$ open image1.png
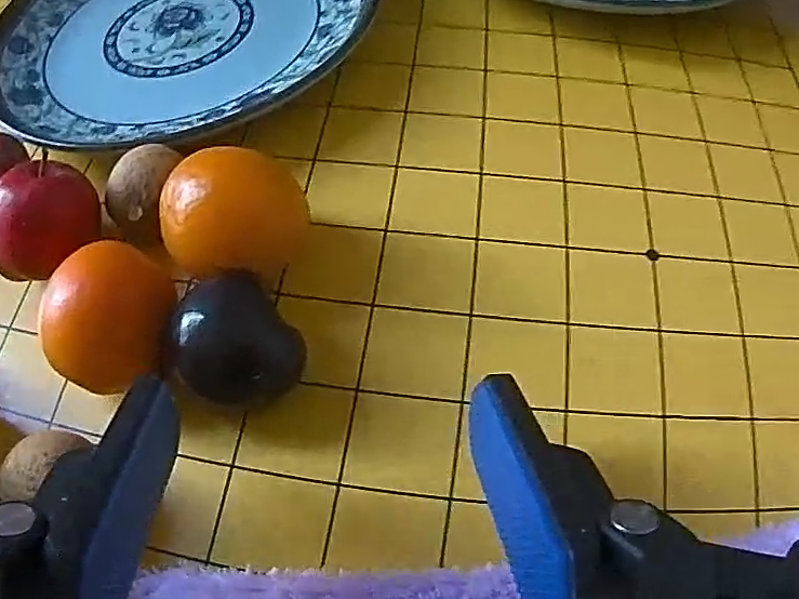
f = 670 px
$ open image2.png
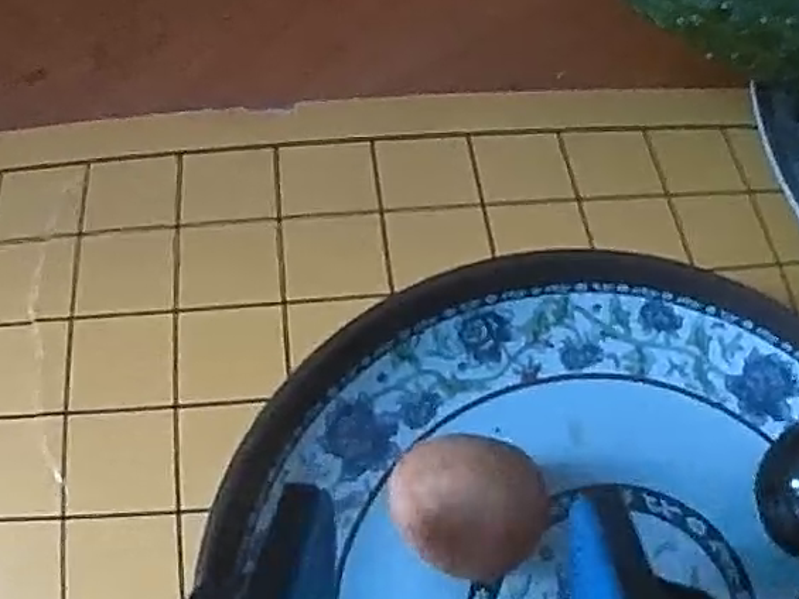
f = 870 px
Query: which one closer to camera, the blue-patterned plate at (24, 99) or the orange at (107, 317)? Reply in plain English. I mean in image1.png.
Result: In the comparison between the blue-patterned plate at (24, 99) and the orange at (107, 317), the closer to the camera is the orange.
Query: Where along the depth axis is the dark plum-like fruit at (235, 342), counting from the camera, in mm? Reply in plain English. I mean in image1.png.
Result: The camera is separated from the dark plum-like fruit at (235, 342) by 131 millimeters.
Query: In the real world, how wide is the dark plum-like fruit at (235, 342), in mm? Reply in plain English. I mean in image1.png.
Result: The breadth of the dark plum-like fruit at (235, 342) is about 29 millimeters.
